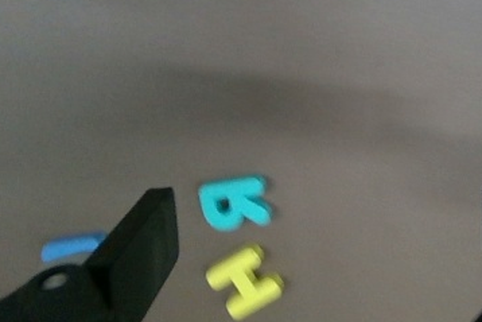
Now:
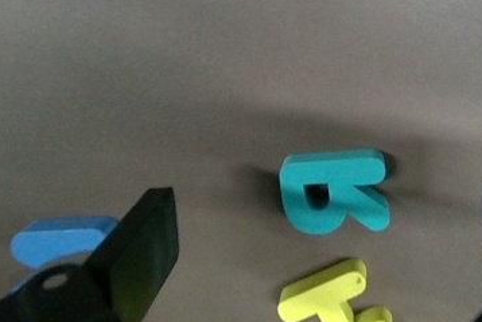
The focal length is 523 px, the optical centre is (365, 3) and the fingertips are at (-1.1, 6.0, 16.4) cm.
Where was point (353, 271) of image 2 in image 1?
[252, 251]
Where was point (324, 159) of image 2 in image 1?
[225, 183]
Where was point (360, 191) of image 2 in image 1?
[249, 201]
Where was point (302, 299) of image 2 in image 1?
[220, 271]
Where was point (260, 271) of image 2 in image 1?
[194, 256]
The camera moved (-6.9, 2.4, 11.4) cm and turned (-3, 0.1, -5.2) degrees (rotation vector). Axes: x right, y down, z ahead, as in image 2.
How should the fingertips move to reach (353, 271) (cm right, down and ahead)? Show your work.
Match in image 1: (252, 251)
Lens distortion: small
Corrected for the turn = (252, 251) rotated by (3, -0.1, 5.2) degrees = (233, 207)
Shift in x = 233 - 353 = -120 px
Pixels from centre = 233 - 365 = -132 px
Depth = (focal length * move right - pixels from centre * move ahead) / shift = (523 * (-6.9) - (-132) * 11.4) / (-120) = (-3608.7 - (-1504.8)) / (-120) = -2103.9 / (-120) = 17.5 cm
Right of the camera = (x - centre x) * depth / focal length = (353 - 365) * 17.5 / 523 = -0.4 cm
Down from the camera = (y - centre y) * depth / focal length = (271 - 3) * 17.5 / 523 = 9.0 cm
Offset = (right, down, depth) - fingertips = (-0.4, 9.0, 17.5) - (-1.1, 6.0, 16.4) = (0.7, 3.0, 1.1) cm
Would closing now pinch that exact spot? no
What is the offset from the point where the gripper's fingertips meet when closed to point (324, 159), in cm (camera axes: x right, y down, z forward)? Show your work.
Match in image 1: (225, 183)
Lens distortion: small
Corrected for the turn = (225, 183) rotated by (3, -0.1, 5.2) degrees = (212, 140)
Shift in x = 212 - 324 = -112 px
Pixels from centre = 212 - 365 = -153 px
Depth = (focal length * move right - pixels from centre * move ahead) / shift = (523 * (-6.9) - (-153) * 11.4) / (-112) = (-3608.7 - (-1744.2)) / (-112) = -1864.5 / (-112) = 16.6 cm
Right of the camera = (x - centre x) * depth / focal length = (324 - 365) * 16.6 / 523 = -1.3 cm
Down from the camera = (y - centre y) * depth / focal length = (159 - 3) * 16.6 / 523 = 5.0 cm
Offset = (right, down, depth) - fingertips = (-1.3, 5.0, 16.6) - (-1.1, 6.0, 16.4) = (-0.2, -1.0, 0.2) cm
Would closing now pinch that exact spot? yes
